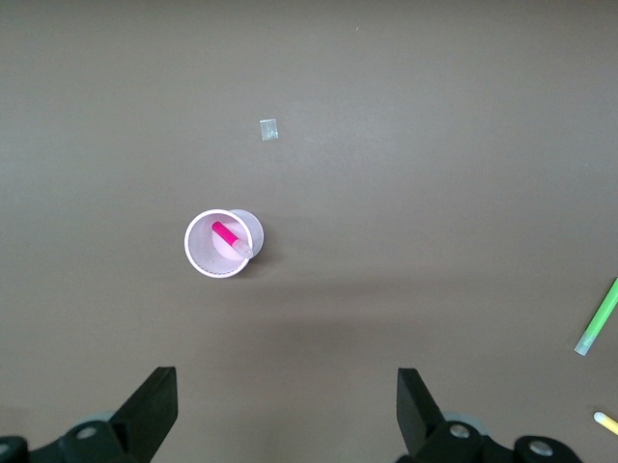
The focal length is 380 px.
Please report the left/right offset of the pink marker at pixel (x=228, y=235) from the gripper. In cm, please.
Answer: 10.7 centimetres to the left
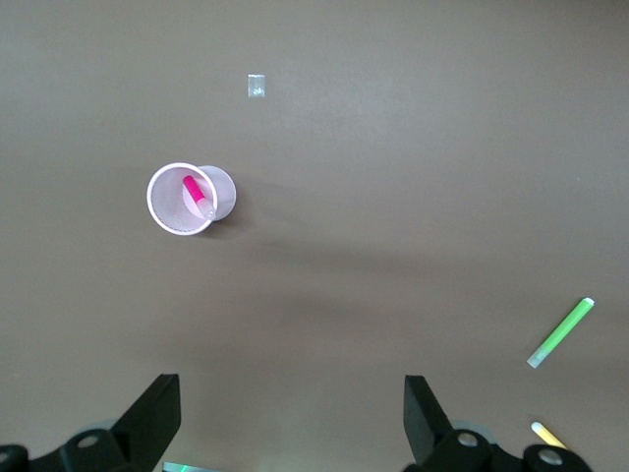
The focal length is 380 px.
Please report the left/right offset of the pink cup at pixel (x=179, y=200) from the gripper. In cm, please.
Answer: 18.9 centimetres to the left
